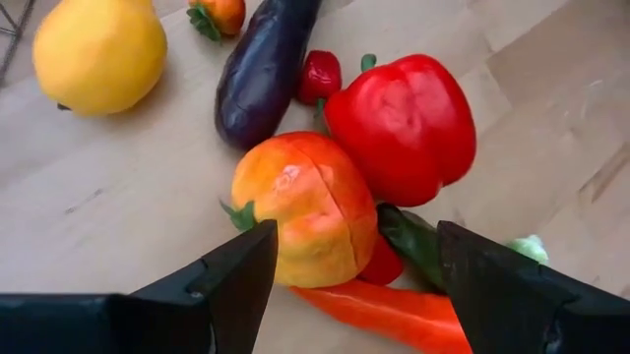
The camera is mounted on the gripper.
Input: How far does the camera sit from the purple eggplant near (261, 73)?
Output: I'd say 16.5 cm.
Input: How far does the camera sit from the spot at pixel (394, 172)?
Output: I'd say 16.4 cm.
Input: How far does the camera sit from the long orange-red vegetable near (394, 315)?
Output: I'd say 18.6 cm.
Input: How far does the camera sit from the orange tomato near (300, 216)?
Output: I'd say 13.4 cm.
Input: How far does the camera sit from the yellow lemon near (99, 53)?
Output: I'd say 14.0 cm.
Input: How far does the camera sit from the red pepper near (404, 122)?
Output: I'd say 15.4 cm.
